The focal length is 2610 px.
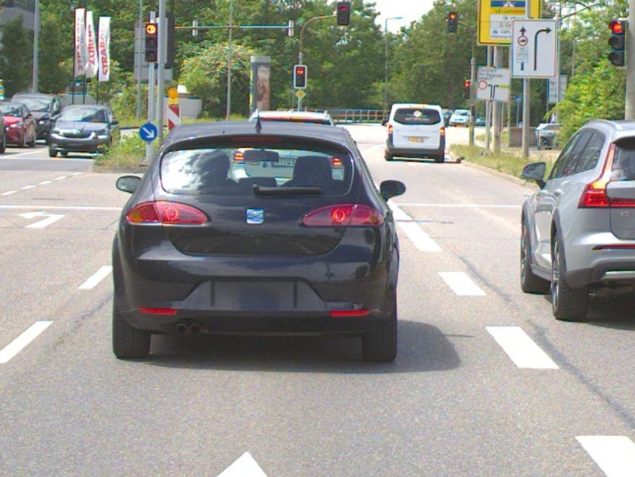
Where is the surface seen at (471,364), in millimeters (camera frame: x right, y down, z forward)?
(941, 766, 16002)

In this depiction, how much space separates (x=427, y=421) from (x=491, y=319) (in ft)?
20.4

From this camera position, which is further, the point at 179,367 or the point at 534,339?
the point at 534,339

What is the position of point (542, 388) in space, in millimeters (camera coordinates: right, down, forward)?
(1267, 840, 14718)

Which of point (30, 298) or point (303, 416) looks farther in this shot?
point (30, 298)

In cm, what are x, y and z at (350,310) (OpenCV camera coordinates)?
(19, 41, 1495)

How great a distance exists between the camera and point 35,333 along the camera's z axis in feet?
58.1

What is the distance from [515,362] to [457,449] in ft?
14.1

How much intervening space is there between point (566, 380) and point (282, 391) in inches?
71.9

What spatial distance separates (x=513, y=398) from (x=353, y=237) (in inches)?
57.5

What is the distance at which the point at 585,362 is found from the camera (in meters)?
16.2

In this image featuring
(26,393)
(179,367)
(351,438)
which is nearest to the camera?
(351,438)

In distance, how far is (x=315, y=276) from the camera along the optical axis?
48.9 ft

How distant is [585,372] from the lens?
1559 cm

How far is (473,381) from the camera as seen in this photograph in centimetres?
1494

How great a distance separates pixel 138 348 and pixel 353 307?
4.44 feet

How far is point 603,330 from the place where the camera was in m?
18.5

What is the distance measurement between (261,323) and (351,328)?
1.66ft

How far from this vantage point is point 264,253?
48.9 feet

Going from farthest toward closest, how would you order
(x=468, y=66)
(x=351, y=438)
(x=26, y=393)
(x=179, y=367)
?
1. (x=468, y=66)
2. (x=179, y=367)
3. (x=26, y=393)
4. (x=351, y=438)

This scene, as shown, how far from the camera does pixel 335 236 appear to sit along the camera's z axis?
14.9m

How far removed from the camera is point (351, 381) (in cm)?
1486

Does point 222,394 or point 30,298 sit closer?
point 222,394
